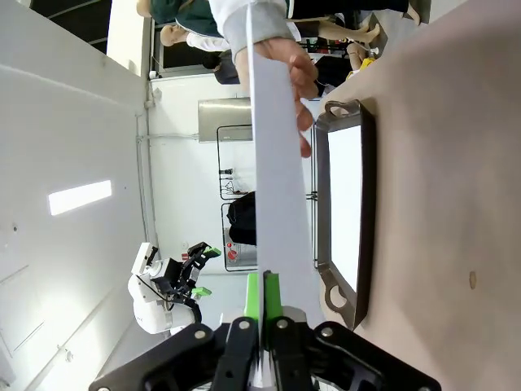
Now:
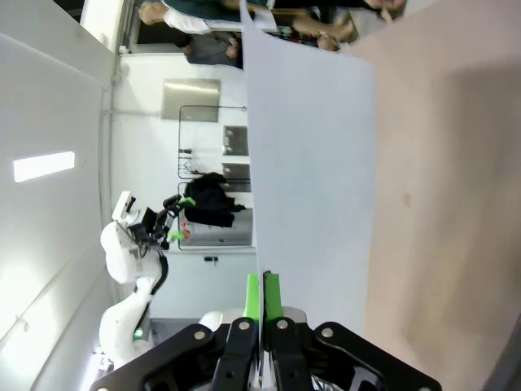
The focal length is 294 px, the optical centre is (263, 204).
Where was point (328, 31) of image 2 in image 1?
[355, 37]
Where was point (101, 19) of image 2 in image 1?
[126, 46]
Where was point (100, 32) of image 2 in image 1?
[127, 59]
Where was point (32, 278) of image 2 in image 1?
[74, 308]
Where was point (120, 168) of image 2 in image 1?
[161, 192]
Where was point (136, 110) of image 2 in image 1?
[173, 133]
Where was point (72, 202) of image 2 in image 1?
[113, 230]
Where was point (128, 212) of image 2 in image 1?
[149, 265]
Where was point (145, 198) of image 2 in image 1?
[189, 221]
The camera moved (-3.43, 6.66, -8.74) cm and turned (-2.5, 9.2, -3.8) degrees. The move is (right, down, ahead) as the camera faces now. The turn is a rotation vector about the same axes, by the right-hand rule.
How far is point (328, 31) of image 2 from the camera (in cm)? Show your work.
In image 1: (355, 37)
Lens distortion: too large to triangulate
Depth by eye ≈ 207.8 cm
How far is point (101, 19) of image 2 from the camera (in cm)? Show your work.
In image 1: (126, 46)
Lens distortion: too large to triangulate
Depth by eye ≈ 329.1 cm
